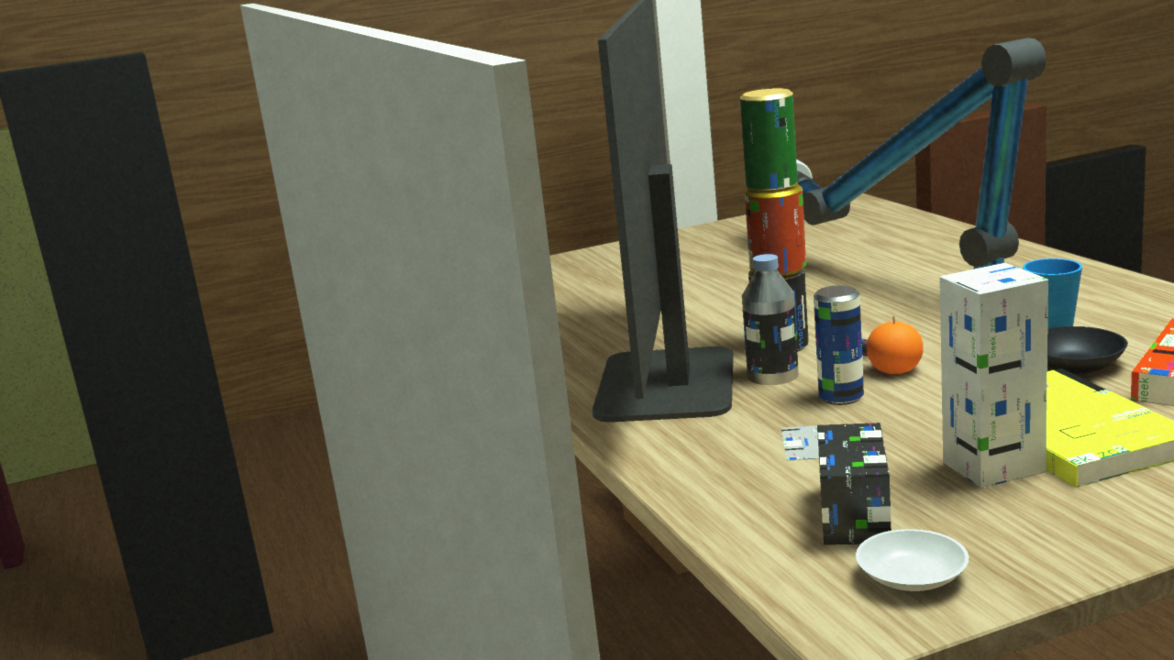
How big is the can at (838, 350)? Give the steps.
Real size ≈ 14.1 cm
Edges: (836, 285), (841, 404)
Apparent size = √((841 − 836)² + (404 − 285)²) = 119 px
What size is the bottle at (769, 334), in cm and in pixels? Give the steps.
Real size ≈ 16.2 cm
Edges: (765, 255), (773, 384)
Apparent size = √((773 − 765)² + (384 − 255)²) = 129 px
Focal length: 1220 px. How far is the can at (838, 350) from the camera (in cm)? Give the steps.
Distance = focal length × real size ÷ apparent size = 1220 × 14.1 ÷ 119 = 144.6 cm
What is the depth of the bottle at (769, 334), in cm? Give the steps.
Distance = focal length × real size ÷ apparent size = 1220 × 16.2 ÷ 129 = 153.2 cm
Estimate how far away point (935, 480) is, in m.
1.238
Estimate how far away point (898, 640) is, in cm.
98.6
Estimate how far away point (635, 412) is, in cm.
146.4
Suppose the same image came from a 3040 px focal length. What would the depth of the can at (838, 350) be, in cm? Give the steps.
Distance = focal length × real size ÷ apparent size = 3040 × 14.1 ÷ 119 = 360.2 cm
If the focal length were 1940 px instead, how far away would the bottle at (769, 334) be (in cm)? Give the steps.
Distance = focal length × real size ÷ apparent size = 1940 × 16.2 ÷ 129 = 243.6 cm
